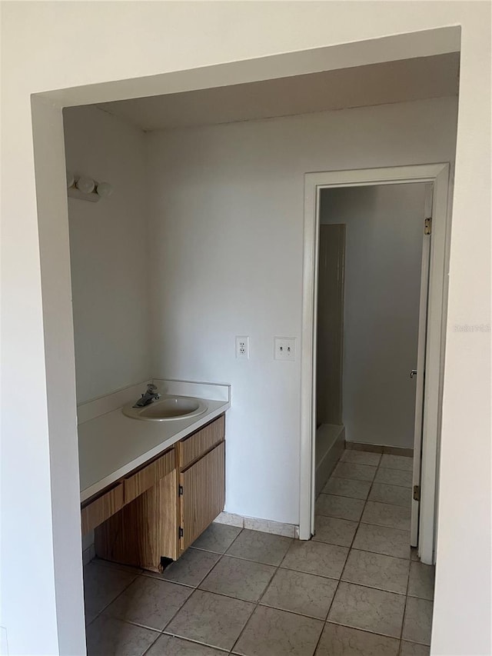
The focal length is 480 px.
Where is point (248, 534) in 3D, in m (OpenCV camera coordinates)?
(0.02, 1.26, 2.91)

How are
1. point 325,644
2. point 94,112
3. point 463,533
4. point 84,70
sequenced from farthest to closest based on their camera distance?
point 94,112 > point 325,644 > point 84,70 > point 463,533

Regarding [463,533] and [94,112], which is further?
[94,112]

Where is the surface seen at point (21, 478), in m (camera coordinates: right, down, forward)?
(-0.72, 0.48, 1.53)

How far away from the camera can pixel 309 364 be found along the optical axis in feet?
8.88

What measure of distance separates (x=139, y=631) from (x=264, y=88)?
2513 millimetres

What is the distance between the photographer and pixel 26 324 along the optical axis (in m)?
1.46

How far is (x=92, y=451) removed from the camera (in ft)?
7.02

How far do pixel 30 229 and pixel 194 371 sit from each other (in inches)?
67.0

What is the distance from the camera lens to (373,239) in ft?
13.2

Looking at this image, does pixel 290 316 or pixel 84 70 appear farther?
pixel 290 316

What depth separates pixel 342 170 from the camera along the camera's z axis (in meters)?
2.55

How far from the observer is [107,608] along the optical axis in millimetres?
2240

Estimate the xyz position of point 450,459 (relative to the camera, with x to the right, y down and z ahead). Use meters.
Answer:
(0.45, 0.29, 1.06)

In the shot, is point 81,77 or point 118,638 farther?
point 118,638

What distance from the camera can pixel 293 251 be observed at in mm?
2682

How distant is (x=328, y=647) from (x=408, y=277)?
2805 millimetres

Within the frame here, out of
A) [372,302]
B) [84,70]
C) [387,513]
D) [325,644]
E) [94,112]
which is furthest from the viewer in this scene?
[372,302]

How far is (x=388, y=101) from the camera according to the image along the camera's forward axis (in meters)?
2.39

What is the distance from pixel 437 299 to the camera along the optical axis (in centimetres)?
247

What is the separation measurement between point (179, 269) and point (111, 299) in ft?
1.56

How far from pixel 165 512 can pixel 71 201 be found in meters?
1.63

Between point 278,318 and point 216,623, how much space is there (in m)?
1.55
